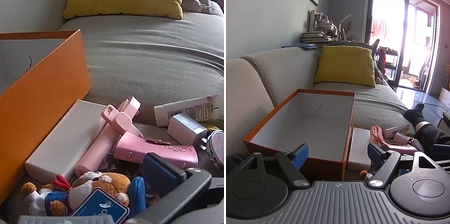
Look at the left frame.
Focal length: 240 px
(1) Could you work out the distance between the sofa at x=152, y=51 and the round compact at x=223, y=152? Roughly is fine.
Solution: roughly 0.32 m
(2) Camera distance of the surface at x=73, y=196? Roughly is fine.
Solution: roughly 0.22 m
(3) The soft squeeze tube at x=185, y=110 or the round compact at x=223, y=152: which one is nearer the camera?
Solution: the round compact
(4) Depth of the sofa at x=152, y=51 from the viewer? Roughly is fine.
Solution: roughly 0.56 m
